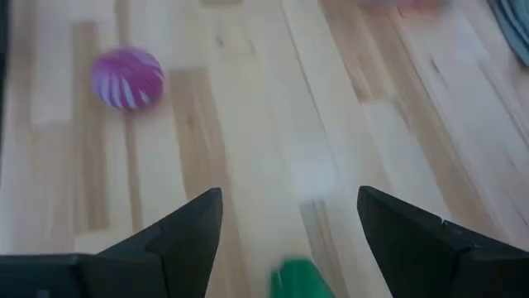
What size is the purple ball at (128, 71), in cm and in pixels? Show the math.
True span ~ 5.0 cm
Edge pixels: (128, 47), (128, 110)
Span in the image = 110 - 47 = 63 px
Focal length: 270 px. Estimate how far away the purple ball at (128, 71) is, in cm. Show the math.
Depth = focal length * true span / span in the image = 270 * 5.0 / 63 = 21.4 cm
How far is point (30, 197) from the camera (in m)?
0.210
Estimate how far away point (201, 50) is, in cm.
27.2
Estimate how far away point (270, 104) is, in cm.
25.8
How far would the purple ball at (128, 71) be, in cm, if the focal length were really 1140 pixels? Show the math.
Depth = focal length * true span / span in the image = 1140 * 5.0 / 63 = 90.5 cm
